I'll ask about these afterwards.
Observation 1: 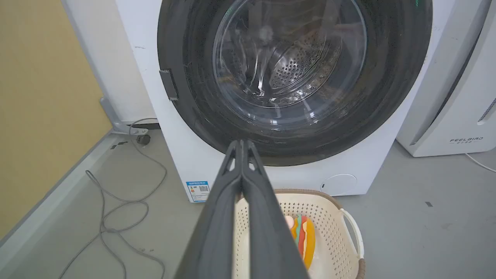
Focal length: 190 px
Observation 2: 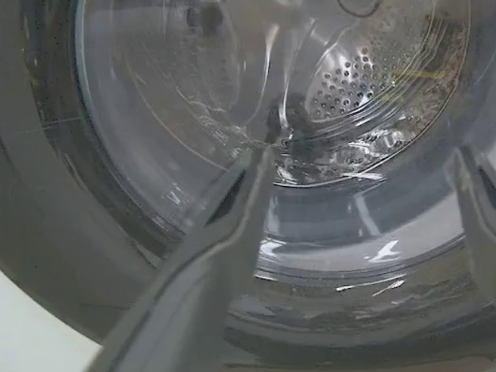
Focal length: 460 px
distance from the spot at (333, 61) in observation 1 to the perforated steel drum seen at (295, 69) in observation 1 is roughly 0.083 m
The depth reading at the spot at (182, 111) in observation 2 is 0.353 m.
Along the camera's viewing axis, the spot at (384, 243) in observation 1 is 0.529 m out.
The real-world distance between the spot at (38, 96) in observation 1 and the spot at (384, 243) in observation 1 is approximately 1.251 m.
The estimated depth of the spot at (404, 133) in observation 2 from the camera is 0.359 m.
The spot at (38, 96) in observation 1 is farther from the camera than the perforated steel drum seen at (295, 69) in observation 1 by 0.216 m.
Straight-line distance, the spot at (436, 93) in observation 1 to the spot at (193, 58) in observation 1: 0.829 m.
